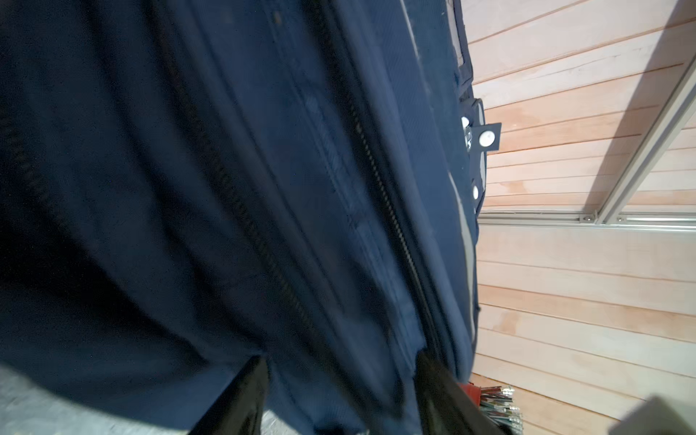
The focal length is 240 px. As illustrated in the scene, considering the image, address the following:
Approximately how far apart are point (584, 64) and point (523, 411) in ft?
2.379

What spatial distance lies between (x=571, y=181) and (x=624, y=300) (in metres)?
0.306

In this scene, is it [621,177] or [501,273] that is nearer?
[621,177]

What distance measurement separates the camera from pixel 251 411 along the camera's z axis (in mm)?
76

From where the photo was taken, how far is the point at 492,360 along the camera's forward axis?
68.6cm

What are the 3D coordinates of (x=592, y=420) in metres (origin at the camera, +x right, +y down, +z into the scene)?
(0.581, 0.422, 0.559)

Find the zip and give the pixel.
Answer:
(380,180)

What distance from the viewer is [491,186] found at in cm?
70.5

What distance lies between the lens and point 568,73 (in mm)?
407

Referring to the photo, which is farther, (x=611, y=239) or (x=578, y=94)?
(x=611, y=239)

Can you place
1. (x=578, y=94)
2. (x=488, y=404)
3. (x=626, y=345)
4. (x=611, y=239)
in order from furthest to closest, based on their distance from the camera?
(x=611, y=239), (x=626, y=345), (x=488, y=404), (x=578, y=94)

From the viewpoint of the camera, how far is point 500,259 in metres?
0.771

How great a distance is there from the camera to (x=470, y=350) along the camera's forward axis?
0.102 meters

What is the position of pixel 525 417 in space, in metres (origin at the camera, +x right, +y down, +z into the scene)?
(0.465, 0.456, 0.613)

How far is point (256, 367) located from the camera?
82 mm

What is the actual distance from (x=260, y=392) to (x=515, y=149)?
0.688 meters

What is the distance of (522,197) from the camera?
2.321 ft

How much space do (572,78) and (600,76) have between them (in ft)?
0.121
